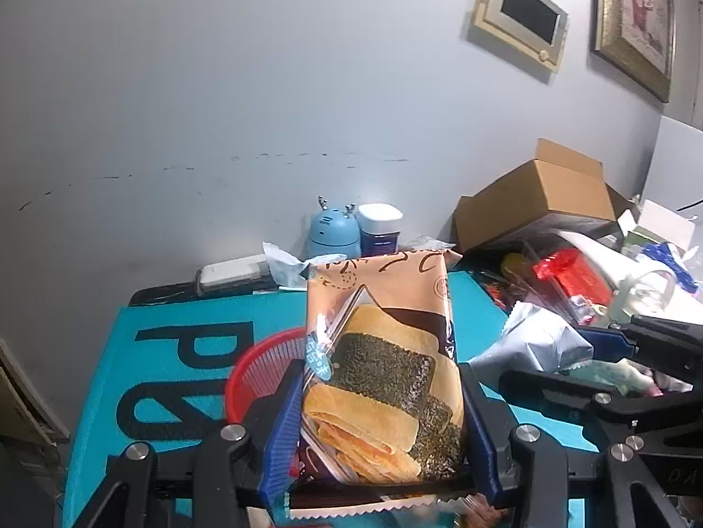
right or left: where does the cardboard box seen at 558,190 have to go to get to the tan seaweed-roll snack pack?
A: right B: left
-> B
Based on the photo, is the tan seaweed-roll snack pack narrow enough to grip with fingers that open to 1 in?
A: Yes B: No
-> B
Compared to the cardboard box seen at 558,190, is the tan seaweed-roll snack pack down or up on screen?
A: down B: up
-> A
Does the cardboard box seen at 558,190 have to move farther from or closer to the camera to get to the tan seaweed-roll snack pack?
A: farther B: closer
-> B
